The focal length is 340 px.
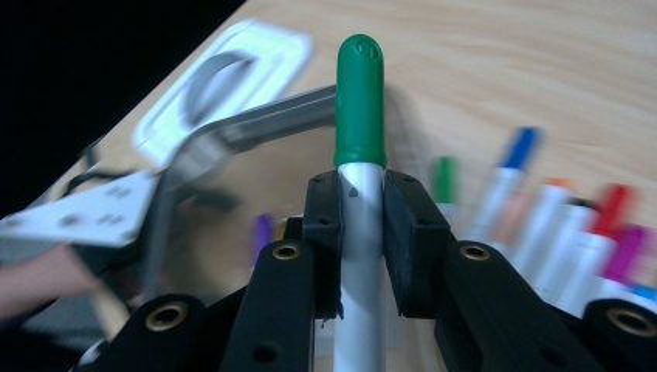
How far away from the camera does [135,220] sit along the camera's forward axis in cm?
23.9

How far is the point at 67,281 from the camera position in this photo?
0.289m

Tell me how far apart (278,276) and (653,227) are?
11.52 inches

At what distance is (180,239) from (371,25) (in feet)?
1.109

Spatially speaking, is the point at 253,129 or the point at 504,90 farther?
the point at 504,90

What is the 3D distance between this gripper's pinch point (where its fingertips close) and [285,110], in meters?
0.134

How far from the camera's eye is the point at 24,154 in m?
0.533

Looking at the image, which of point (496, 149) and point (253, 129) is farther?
point (496, 149)

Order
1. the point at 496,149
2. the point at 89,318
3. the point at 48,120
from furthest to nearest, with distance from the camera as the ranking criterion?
the point at 48,120 > the point at 89,318 > the point at 496,149

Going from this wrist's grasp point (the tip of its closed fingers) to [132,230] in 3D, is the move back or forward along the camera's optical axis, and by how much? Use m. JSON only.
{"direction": "forward", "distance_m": 0.124}

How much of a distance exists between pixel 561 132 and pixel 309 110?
220 millimetres

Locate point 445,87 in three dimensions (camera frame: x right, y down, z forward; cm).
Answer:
(12.0, -10.0, 34.2)

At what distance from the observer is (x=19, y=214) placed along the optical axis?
21.2 centimetres

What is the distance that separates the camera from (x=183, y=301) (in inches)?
2.46

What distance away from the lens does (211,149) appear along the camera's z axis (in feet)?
0.796

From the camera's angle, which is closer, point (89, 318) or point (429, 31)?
point (429, 31)

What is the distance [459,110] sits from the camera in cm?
32.5

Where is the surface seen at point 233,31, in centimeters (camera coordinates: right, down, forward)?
(-14.0, -22.7, 49.6)

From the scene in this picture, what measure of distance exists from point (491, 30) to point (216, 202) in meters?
0.349

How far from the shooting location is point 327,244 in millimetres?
78

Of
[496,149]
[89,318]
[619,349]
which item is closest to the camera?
[619,349]

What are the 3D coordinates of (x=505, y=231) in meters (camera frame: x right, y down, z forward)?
(0.133, 0.034, 0.250)

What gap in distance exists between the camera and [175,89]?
1.551ft

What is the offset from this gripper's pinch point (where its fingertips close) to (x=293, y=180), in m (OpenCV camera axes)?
(-0.044, -0.012, 0.236)

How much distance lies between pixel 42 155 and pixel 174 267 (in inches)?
15.40

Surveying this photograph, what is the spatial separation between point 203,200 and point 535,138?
0.332 meters

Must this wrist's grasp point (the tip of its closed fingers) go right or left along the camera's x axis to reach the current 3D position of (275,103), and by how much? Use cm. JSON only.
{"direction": "left", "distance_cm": 4.5}
